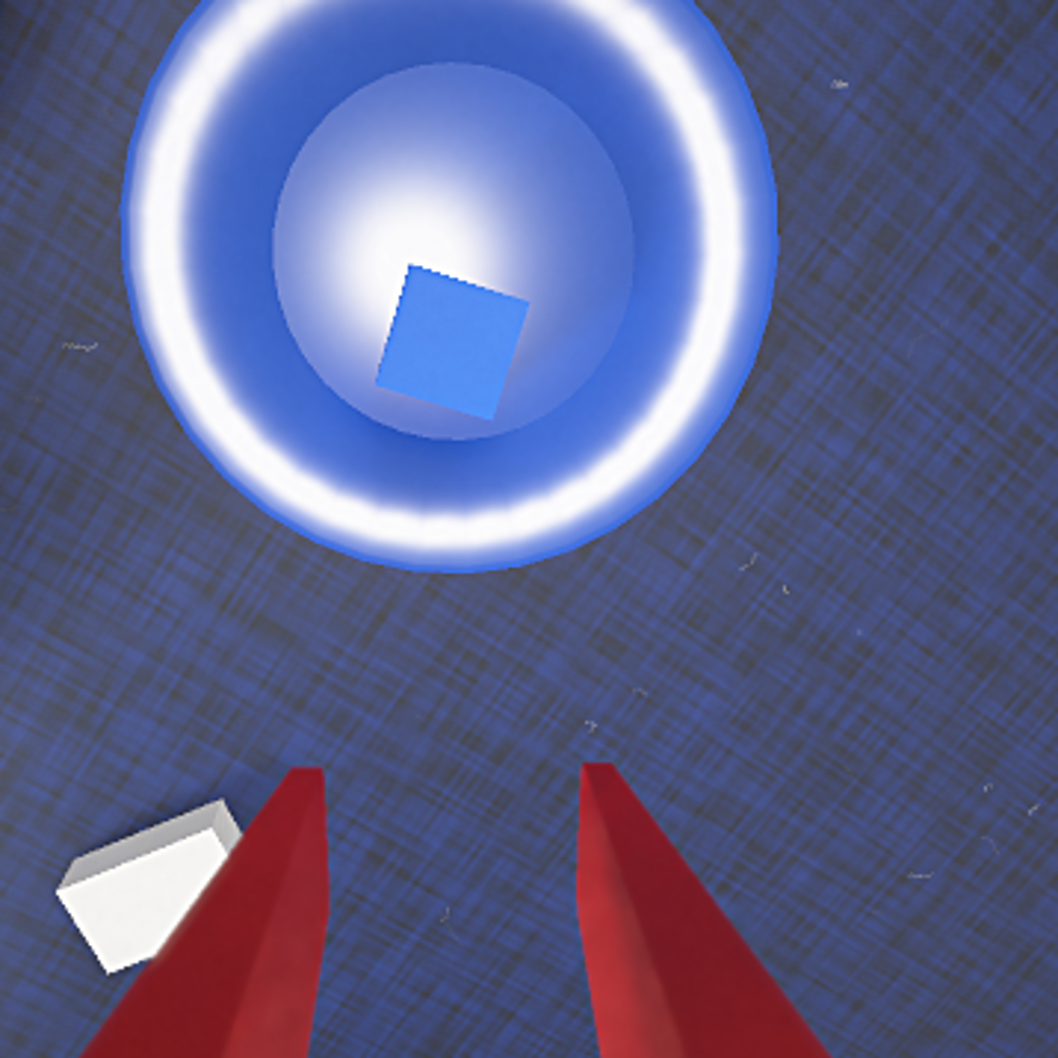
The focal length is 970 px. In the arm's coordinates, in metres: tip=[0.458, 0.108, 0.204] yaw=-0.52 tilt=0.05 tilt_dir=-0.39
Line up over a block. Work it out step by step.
Block: at (146, 882)
Spot straight below the gripper: (417, 445)
Gap right in the image ~ -0.099 m
Gap up in the image ~ -0.156 m
Image right, in the arm's axes = (cos(yaw), sin(yaw)) = (cos(-0.52), sin(-0.52)) = (0.868, -0.497)
Image up, in the arm's axes = (-sin(yaw), cos(yaw)) = (0.497, 0.868)
Move = gap right * image right + gap up * image up = -0.099 * (0.868, -0.497) + (-0.156) * (0.497, 0.868) = (-0.163, -0.086) m
Goal = tip + move = (0.458, 0.108) + (-0.163, -0.086) = (0.295, 0.022) m
Length of the move = sqrt((-0.163)**2 + (-0.086)**2) = 0.184 m
Lined up already (within 0.02 m)? 0.184 >= 0.02, so no
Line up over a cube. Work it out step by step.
Cube: at (450, 341)
Spot straight below the gripper: (417, 445)
Gap right in the image ~ 0.010 m
Gap up in the image ~ 0.037 m
Image right, in the arm's axes = (cos(yaw), sin(yaw)) = (cos(-0.52), sin(-0.52)) = (0.868, -0.497)
Image up, in the arm's axes = (-sin(yaw), cos(yaw)) = (0.497, 0.868)
Move = gap right * image right + gap up * image up = 0.010 * (0.868, -0.497) + 0.037 * (0.497, 0.868) = (0.027, 0.027) m
Goal = tip + move = (0.458, 0.108) + (0.027, 0.027) = (0.485, 0.135) m
Length of the move = sqrt(0.027**2 + 0.027**2) = 0.038 m
Lined up already (within 0.02 m)? 0.038 >= 0.02, so no
